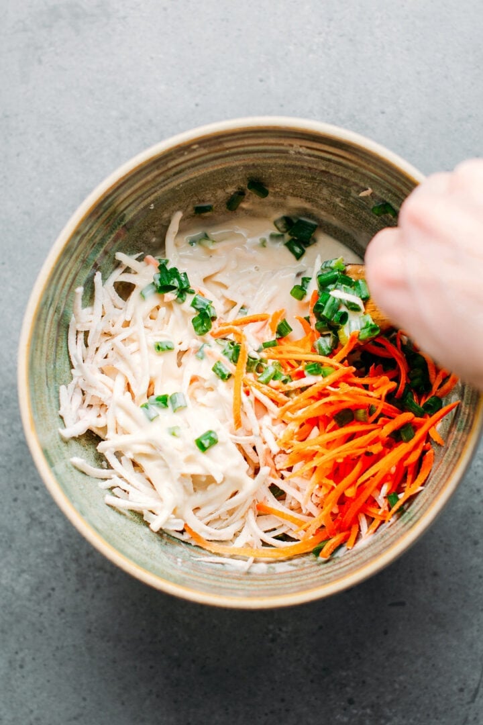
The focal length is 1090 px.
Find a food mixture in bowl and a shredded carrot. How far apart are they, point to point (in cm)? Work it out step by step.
Food mixture in bowl: pixel (251, 391), depth ≈ 47.0 cm
Shredded carrot: pixel (239, 383), depth ≈ 46.5 cm
Offset in the image plane ≈ 0.6 cm
Depth offset = 47.0 - 46.5 = 0.5 cm
Straight-line distance = √(offset in the image plane² + depth offset²) = √(0.6² + 0.5²) = 0.8 cm
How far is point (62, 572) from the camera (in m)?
0.531
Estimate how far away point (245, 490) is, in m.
0.468
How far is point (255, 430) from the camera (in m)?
0.467
